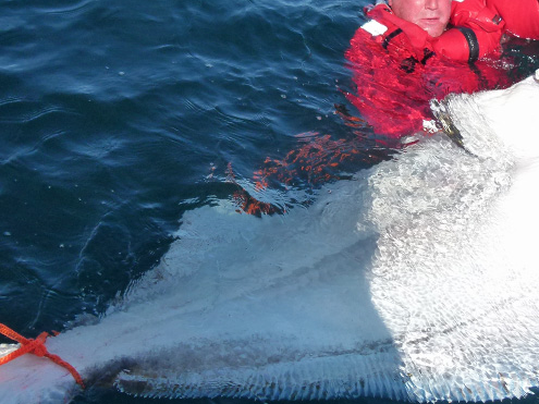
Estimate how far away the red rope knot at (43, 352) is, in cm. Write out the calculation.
Opposite edges: (42, 332), (83, 387)
Actual size ~ 32.5 cm
Apparent size = sqrt((83 - 42)**2 + (387 - 332)**2) = 69 px
Focal length ~ 620 px
Depth = focal length * actual size / apparent size = 620 * 32.5 / 69 = 292.0 cm
